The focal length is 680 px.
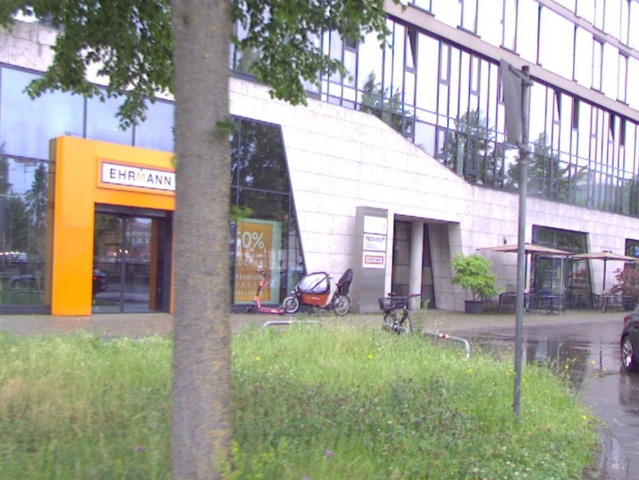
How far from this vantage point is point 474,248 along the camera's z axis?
1085 inches

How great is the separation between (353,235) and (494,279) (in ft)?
20.5

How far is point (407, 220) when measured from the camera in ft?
89.1

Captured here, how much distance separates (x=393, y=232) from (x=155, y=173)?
31.9 feet

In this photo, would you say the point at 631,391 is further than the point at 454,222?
No

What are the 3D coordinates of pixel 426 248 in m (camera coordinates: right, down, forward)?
(4.53, 0.39, 29.07)

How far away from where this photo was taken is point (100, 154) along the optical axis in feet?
53.2

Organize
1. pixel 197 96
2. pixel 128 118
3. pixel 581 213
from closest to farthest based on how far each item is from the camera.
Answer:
pixel 197 96, pixel 128 118, pixel 581 213

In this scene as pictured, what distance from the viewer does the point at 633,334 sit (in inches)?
460

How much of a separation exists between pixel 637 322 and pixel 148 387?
8625 mm

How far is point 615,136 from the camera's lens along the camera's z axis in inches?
1444

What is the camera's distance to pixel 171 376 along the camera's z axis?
6.97 metres

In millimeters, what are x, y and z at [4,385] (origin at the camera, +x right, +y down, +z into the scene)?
(-2875, 1271, 6076)

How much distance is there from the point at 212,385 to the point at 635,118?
38.1 m

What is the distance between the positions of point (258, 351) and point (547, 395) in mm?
3183

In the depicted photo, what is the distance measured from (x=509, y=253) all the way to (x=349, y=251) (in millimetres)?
9763

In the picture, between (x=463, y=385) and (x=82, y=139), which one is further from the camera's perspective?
(x=82, y=139)

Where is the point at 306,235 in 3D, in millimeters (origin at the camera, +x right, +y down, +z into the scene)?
(-430, -140, 21291)

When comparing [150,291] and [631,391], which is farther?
[150,291]

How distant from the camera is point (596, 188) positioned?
3522 centimetres

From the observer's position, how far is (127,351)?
856 centimetres

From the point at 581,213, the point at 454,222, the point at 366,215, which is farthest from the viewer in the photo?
the point at 581,213

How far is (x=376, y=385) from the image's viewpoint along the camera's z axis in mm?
7232
